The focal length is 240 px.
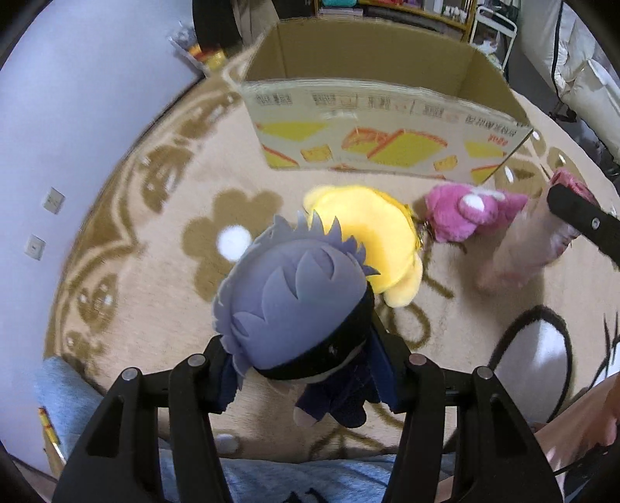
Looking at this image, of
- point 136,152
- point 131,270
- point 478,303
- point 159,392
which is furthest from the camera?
point 136,152

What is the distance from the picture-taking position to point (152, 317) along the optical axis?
18.9 cm

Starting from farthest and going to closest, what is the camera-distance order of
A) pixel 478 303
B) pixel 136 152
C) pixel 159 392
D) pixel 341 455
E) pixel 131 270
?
pixel 136 152 → pixel 131 270 → pixel 478 303 → pixel 341 455 → pixel 159 392

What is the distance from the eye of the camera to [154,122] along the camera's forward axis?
0.874m

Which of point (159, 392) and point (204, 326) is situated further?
point (204, 326)

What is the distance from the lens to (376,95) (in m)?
0.131

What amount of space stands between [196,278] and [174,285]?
0.083 feet

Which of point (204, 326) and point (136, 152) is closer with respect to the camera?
point (204, 326)

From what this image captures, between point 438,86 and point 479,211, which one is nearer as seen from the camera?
point 479,211

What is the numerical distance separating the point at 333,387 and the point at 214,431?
0.144 m

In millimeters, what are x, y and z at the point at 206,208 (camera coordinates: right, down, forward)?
(-102, -45, 226)

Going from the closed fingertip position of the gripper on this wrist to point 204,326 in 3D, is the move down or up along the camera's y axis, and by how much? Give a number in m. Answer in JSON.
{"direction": "down", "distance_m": 0.029}

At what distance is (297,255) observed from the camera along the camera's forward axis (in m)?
0.091

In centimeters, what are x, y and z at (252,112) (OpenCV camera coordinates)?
(-4.1, -10.7, 15.6)

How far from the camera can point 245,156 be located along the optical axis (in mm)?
245

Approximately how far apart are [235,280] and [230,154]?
20.7cm

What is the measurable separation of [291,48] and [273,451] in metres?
0.411

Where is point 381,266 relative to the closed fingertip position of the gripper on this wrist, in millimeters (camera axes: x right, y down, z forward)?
(48, -26, 18)

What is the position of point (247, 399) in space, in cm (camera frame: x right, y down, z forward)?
(-4.9, 12.1, 16.6)

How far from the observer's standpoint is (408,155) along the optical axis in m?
0.192

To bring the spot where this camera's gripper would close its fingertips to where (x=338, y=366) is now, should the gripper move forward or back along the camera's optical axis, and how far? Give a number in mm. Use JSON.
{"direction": "back", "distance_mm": 44}

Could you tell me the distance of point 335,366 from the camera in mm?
85

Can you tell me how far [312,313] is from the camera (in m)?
0.083

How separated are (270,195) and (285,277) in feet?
0.511

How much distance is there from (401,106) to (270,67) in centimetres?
14.5

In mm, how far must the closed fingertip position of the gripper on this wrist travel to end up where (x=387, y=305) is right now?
87

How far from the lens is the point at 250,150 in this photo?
9.71 inches
